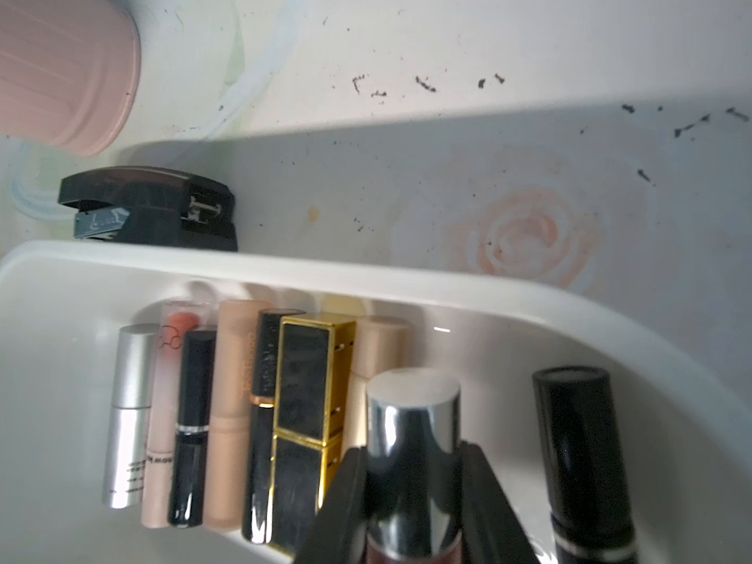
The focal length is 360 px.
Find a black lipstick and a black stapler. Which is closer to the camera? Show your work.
Black lipstick: at (574, 450), depth ~ 9.1 cm
Black stapler: at (147, 207), depth ~ 16.3 cm
Compare the depths: 9.1 < 16.3
Closer: black lipstick
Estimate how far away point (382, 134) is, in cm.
14.6
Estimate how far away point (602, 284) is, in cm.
11.1
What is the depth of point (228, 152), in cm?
18.1
